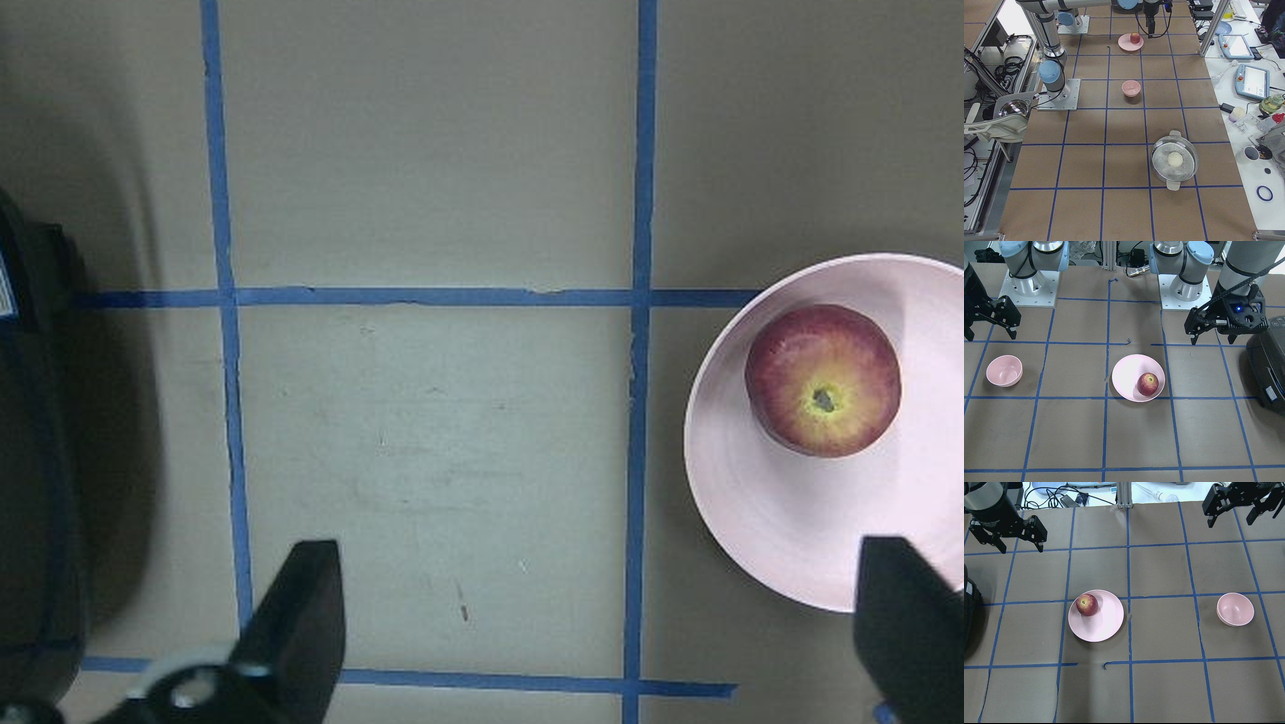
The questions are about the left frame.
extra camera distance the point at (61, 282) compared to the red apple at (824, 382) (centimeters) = 9
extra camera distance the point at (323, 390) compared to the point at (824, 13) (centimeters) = 8
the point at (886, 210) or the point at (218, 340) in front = point at (886, 210)
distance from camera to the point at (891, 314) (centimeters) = 45
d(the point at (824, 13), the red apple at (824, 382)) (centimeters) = 19
